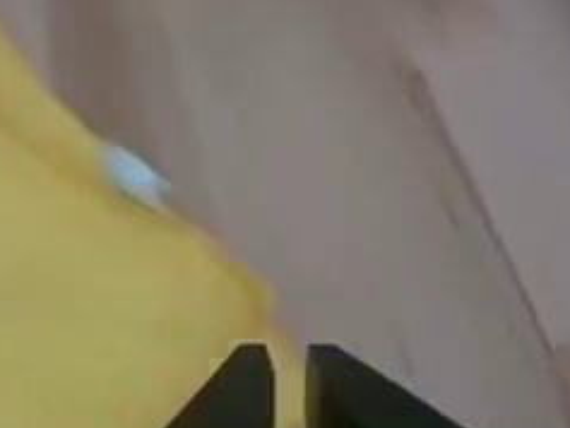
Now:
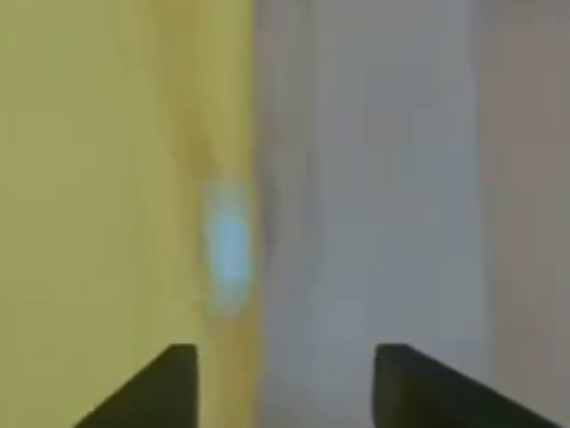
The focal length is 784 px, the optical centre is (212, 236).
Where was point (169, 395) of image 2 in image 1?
on the gripper
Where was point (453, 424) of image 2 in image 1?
on the gripper
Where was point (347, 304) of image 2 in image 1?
out of view
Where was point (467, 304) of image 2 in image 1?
out of view
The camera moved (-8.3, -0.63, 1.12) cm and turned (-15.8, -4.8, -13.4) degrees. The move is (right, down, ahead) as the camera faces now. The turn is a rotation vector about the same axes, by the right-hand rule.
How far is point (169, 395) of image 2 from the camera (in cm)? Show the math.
Match in image 1: it moves with the camera, so can't triangulate
Depth ≈ 8.6 cm
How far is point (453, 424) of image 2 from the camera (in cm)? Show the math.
Match in image 1: it moves with the camera, so can't triangulate
Depth ≈ 8.0 cm
